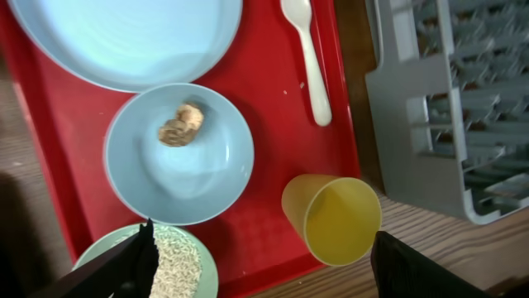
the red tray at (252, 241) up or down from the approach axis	down
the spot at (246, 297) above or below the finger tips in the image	below
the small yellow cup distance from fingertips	196mm
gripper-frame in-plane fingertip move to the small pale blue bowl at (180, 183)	left by 82mm / down by 72mm
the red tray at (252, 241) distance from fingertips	210mm
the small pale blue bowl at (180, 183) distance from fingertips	185mm
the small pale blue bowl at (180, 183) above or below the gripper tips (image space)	above
